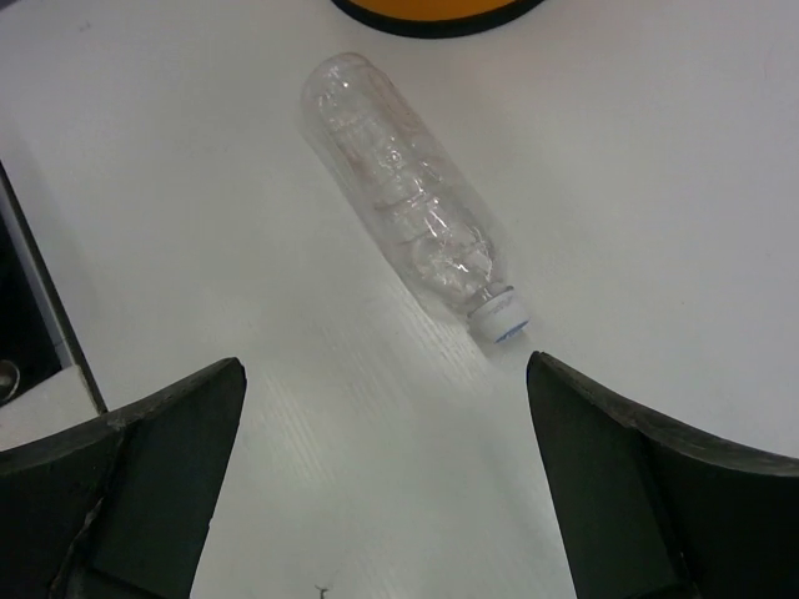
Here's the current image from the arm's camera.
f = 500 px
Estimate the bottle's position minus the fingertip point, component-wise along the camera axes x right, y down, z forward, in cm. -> [1.6, -8.6, 19.1]
